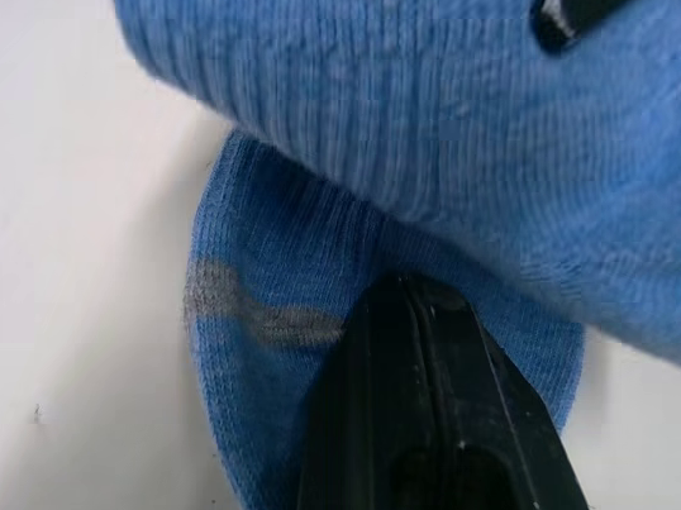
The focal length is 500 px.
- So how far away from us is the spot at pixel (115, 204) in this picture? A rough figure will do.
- 5 inches
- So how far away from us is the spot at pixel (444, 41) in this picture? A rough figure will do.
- 2 inches
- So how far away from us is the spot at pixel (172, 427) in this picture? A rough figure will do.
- 4 inches
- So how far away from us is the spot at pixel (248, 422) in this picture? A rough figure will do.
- 3 inches
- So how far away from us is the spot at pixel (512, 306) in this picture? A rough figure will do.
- 4 inches
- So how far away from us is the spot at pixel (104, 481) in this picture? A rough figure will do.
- 4 inches
